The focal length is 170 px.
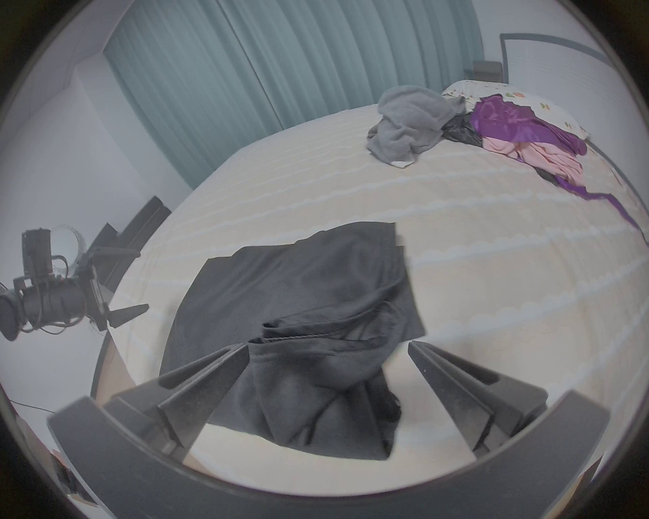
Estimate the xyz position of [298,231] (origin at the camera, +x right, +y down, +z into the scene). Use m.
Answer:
(-0.038, -0.042, 0.256)

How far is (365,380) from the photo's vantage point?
0.371ft

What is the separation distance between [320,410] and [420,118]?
0.454 meters

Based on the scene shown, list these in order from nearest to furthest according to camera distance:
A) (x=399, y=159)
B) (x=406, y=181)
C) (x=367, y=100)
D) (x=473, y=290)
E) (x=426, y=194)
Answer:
(x=473, y=290)
(x=426, y=194)
(x=406, y=181)
(x=399, y=159)
(x=367, y=100)

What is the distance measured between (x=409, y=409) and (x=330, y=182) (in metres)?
0.340

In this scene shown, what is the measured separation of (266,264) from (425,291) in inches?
6.96

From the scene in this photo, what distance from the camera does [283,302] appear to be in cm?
16.7

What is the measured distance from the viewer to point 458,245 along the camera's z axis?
0.159 meters

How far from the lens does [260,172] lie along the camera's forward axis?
0.516 m

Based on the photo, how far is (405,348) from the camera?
0.125 meters

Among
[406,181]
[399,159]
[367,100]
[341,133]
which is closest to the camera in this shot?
[406,181]

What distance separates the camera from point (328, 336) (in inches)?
5.44

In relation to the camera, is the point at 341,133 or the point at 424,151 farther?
the point at 341,133

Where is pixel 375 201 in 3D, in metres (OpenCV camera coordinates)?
(0.074, -0.085, 0.241)

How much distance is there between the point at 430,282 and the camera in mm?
150

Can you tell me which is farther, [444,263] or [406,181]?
[406,181]

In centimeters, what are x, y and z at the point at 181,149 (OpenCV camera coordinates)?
(-168.1, -130.5, 148.2)

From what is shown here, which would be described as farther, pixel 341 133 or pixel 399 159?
pixel 341 133

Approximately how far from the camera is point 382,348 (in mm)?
126

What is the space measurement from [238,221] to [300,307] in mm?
279

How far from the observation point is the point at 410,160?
10.82 inches

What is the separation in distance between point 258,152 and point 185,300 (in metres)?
0.823

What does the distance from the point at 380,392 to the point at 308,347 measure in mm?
65
